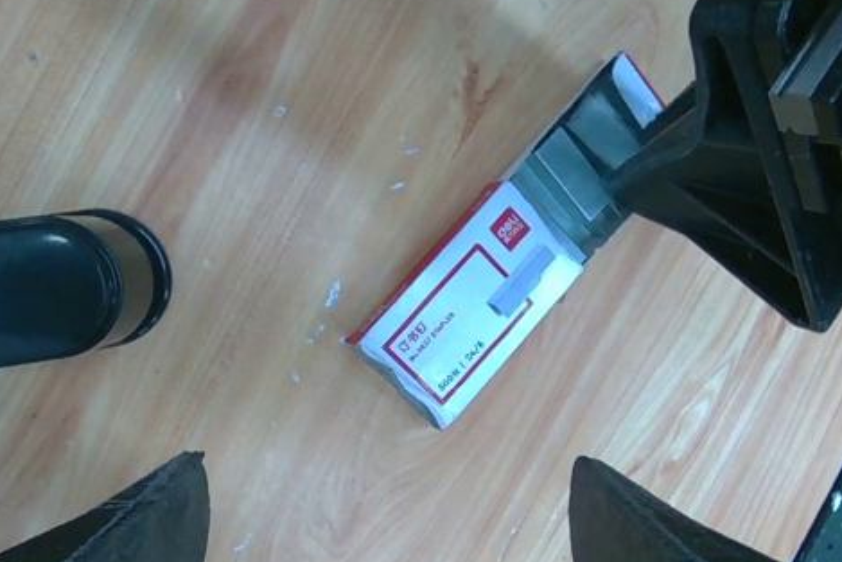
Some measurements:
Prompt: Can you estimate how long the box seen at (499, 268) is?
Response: 12.3 cm

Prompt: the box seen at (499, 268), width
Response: 4.0 cm

